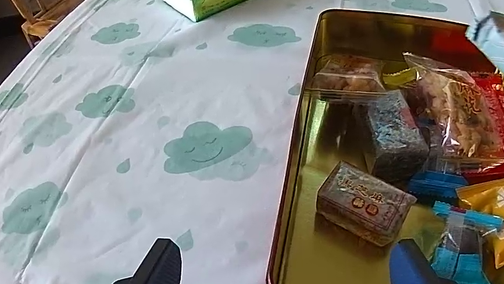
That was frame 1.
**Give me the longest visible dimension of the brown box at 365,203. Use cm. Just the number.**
5.1

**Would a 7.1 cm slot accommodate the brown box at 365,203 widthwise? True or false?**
true

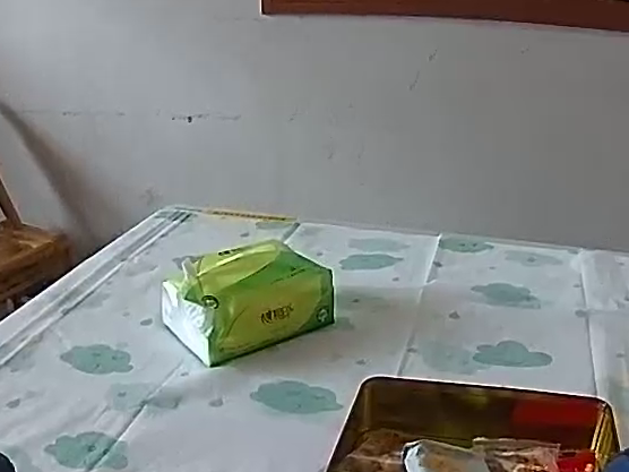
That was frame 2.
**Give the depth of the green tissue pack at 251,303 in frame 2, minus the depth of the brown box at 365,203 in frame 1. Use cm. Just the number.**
40.3

